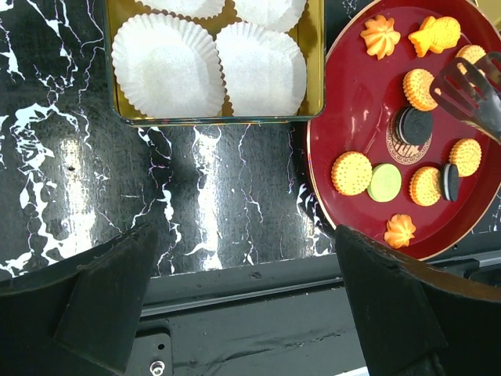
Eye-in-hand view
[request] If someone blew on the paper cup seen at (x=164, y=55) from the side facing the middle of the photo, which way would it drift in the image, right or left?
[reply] Left
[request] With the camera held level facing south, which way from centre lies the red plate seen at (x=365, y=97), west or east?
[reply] West
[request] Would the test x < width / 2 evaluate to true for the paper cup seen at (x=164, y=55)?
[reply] Yes
